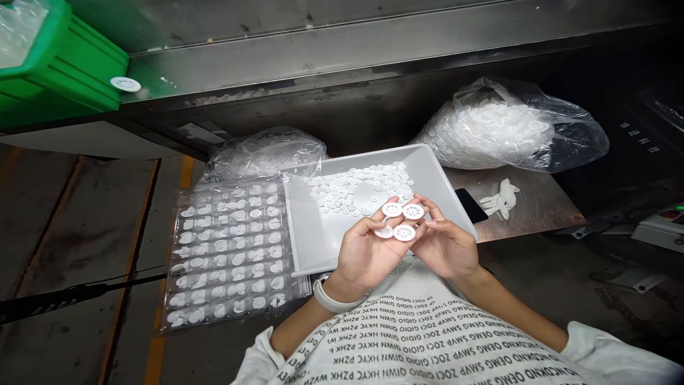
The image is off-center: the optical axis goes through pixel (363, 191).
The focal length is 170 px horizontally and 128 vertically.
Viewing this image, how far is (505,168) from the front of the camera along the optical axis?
611 mm

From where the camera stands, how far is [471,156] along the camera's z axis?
46.8cm

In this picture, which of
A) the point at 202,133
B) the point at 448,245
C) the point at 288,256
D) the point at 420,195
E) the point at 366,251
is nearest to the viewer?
the point at 366,251

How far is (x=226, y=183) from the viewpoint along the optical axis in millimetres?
497

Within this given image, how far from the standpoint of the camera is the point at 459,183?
601 mm

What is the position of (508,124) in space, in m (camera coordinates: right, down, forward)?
(0.330, -0.204, 0.391)

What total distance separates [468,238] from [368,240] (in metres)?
0.115

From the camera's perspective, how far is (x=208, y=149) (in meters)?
0.518

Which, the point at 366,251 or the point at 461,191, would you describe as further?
the point at 461,191

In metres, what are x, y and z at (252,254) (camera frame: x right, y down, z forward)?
(-0.296, 0.222, 0.454)

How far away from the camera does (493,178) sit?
0.601m

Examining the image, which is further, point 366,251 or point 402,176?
point 402,176

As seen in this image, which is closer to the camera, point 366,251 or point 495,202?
point 366,251

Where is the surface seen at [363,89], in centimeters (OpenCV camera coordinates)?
(-0.1, -35.1, 44.4)

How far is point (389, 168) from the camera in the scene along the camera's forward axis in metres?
0.603

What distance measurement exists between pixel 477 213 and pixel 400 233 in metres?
0.430

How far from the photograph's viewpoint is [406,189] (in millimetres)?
584

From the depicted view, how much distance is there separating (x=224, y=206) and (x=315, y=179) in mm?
283

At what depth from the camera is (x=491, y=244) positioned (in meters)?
1.204

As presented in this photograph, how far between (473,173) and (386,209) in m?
0.527

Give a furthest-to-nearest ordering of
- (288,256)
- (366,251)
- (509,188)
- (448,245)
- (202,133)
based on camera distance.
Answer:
(509,188), (202,133), (288,256), (448,245), (366,251)

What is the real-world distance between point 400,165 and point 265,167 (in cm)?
43.7

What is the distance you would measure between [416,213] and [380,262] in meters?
0.093
